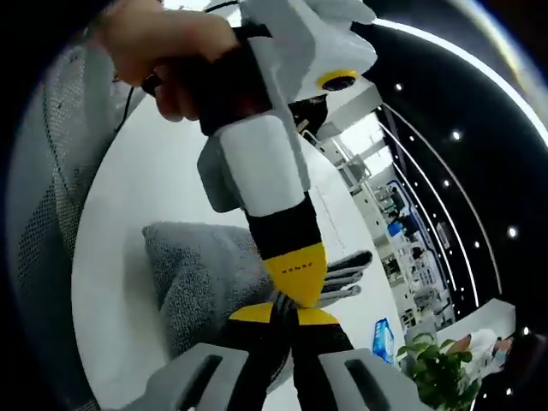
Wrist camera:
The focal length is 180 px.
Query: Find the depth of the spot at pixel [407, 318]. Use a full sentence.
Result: The camera is separated from the spot at pixel [407, 318] by 212.6 cm.
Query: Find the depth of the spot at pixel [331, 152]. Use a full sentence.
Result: The camera is separated from the spot at pixel [331, 152] by 313.1 cm.
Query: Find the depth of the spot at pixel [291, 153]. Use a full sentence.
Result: The camera is separated from the spot at pixel [291, 153] by 5.6 cm.
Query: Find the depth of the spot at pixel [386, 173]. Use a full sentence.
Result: The camera is separated from the spot at pixel [386, 173] by 565.8 cm.
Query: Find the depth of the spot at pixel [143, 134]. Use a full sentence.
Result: The camera is separated from the spot at pixel [143, 134] by 17.4 cm.
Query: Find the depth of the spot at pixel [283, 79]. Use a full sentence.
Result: The camera is separated from the spot at pixel [283, 79] by 7.2 cm.
